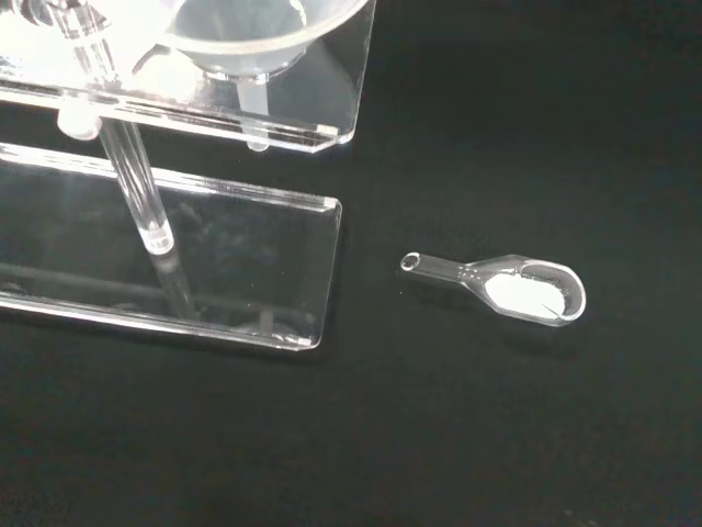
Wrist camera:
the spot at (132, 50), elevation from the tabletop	18 centimetres
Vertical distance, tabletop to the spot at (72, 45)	18 centimetres
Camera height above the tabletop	36 centimetres
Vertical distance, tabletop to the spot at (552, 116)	0 centimetres
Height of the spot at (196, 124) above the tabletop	18 centimetres
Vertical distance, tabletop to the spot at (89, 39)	19 centimetres
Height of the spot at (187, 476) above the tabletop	0 centimetres
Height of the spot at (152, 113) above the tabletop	18 centimetres
